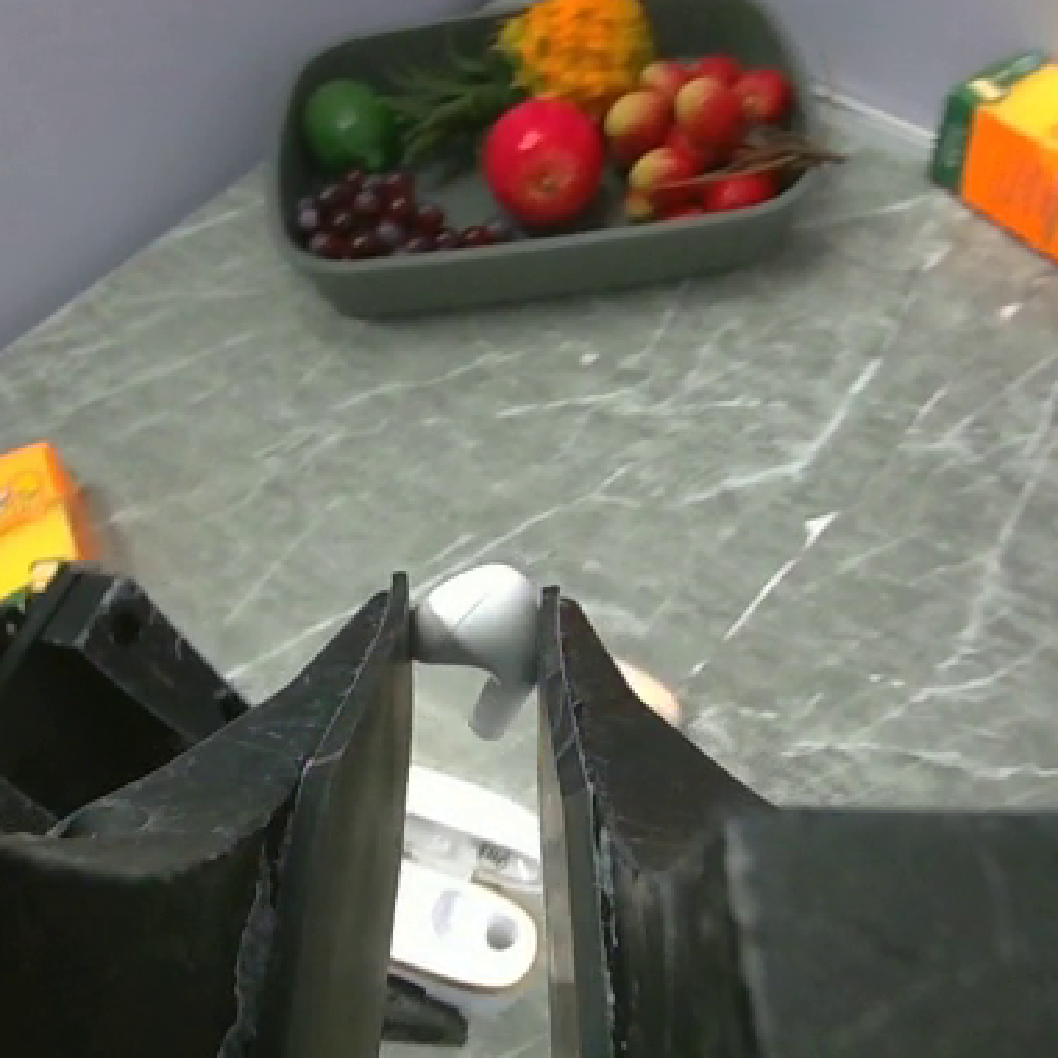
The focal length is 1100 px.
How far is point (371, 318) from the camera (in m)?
0.719
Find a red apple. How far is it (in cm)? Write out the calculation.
Location: (544, 146)
Edge pixels: (501, 116), (589, 205)
Span in the image = √((589 - 501)² + (205 - 116)²) = 125 px
Physical span ≈ 8.0 cm
Distance from the camera = focal length · physical span / span in the image = 1100 · 8.0 / 125 = 70.4 cm
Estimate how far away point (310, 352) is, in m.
0.709
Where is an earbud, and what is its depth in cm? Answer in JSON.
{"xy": [477, 619], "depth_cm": 14.4}
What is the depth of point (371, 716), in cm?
11.4
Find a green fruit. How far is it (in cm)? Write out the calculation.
Location: (346, 129)
Edge pixels: (304, 125), (393, 125)
Span in the image = 393 - 304 = 89 px
Physical span ≈ 6.2 cm
Distance from the camera = focal length · physical span / span in the image = 1100 · 6.2 / 89 = 76.6 cm
